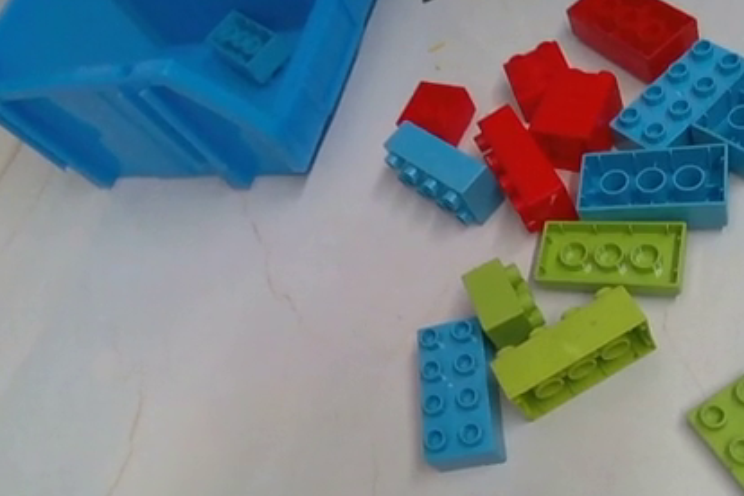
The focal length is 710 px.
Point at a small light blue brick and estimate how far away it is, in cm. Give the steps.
Pixel: (457, 385)
Edges: (450, 322), (465, 465)
Size in pixels = sqrt((465 - 450)^2 + (465 - 322)^2) = 144 px
True size ≈ 6.4 cm
Depth = focal length * true size / size in pixels = 710 * 6.4 / 144 = 31.6 cm
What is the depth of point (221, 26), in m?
0.514
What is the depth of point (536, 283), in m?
0.332
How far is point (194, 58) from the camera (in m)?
0.554
